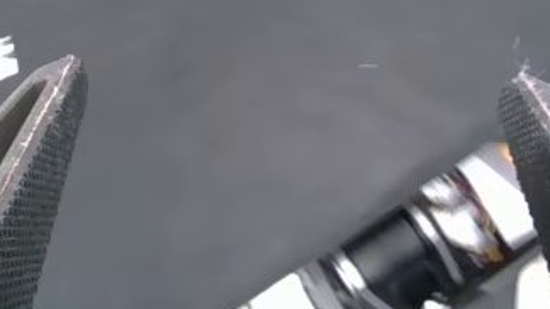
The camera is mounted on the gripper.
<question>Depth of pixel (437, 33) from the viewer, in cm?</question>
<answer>41.2cm</answer>
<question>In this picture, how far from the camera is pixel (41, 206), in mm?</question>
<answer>95mm</answer>
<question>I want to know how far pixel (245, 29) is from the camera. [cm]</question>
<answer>39.1cm</answer>
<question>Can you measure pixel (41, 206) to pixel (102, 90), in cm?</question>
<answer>29.3cm</answer>
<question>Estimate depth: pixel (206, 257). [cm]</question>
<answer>37.4cm</answer>
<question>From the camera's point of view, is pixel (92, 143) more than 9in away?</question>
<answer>Yes</answer>
